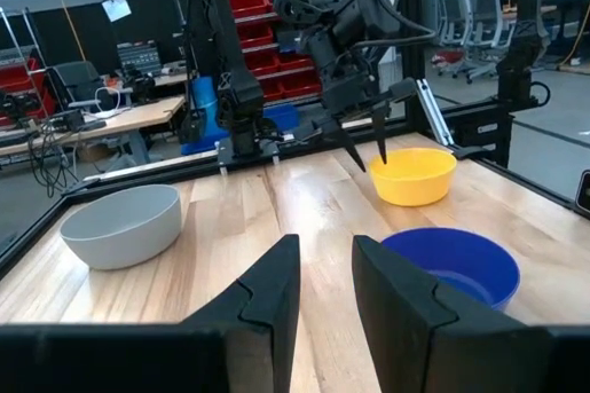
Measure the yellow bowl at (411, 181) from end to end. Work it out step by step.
Physical span ≈ 10.3 cm
Opposite edges: (371, 177), (450, 177)
Span in pixels = 450 − 371 = 79 px
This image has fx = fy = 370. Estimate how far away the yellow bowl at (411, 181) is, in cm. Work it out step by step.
Distance from the camera = focal length × physical span ÷ span in pixels = 370 × 10.3 ÷ 79 = 48.2 cm
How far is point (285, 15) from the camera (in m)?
0.522
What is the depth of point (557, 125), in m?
3.241
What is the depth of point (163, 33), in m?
3.755
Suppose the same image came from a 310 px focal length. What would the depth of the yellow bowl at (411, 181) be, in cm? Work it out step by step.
Distance from the camera = focal length × physical span ÷ span in pixels = 310 × 10.3 ÷ 79 = 40.4 cm
